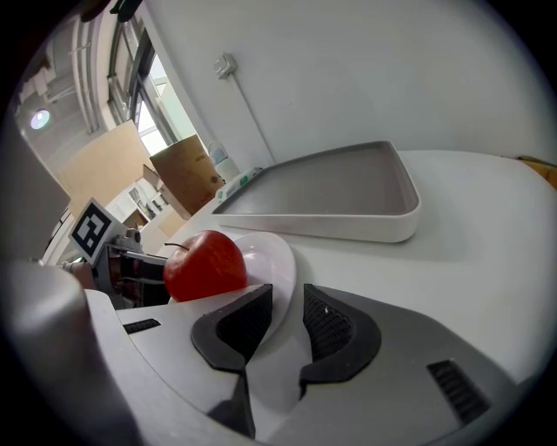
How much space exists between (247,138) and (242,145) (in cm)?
5.4

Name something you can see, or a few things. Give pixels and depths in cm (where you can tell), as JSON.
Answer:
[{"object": "small white plate", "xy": [277, 261]}, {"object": "red apple", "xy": [205, 263], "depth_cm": 10.7}]

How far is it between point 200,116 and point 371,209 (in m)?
0.849

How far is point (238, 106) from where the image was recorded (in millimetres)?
442

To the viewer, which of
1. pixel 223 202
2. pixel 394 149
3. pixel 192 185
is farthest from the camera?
pixel 192 185

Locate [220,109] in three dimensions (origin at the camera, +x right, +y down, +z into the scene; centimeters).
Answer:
(-29.5, -52.5, 47.2)

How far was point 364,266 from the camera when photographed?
101mm

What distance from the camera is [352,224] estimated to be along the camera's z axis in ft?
0.366

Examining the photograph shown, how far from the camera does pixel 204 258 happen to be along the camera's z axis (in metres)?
0.108

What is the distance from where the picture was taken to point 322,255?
0.425ft

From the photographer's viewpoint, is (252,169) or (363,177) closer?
(363,177)

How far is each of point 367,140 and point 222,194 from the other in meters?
0.512

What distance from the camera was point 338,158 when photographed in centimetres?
27.4

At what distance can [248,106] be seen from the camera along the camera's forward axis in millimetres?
431

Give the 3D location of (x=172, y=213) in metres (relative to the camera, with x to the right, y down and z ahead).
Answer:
(-1.177, -0.075, 1.154)

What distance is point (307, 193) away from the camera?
0.219 m

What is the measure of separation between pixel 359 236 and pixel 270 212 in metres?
0.149

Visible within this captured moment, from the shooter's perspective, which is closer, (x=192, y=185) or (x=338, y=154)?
(x=338, y=154)
